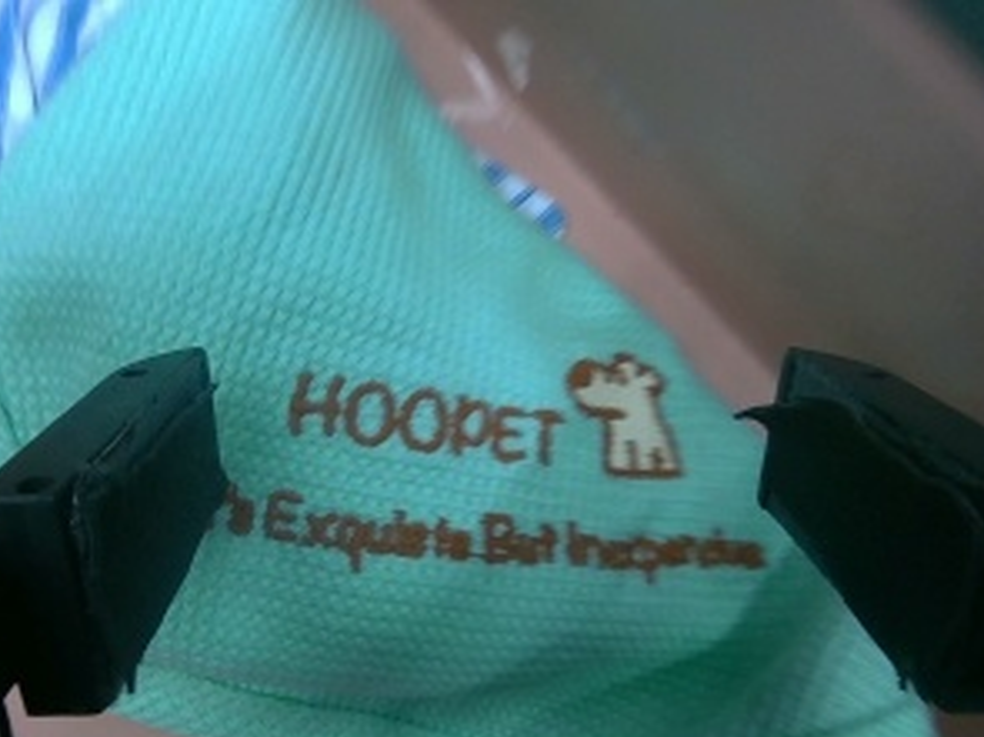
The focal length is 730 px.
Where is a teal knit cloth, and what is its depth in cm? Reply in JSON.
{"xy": [502, 608], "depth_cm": 10.7}
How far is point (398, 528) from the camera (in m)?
0.114
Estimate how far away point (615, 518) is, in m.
0.118
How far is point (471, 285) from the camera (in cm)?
11.9
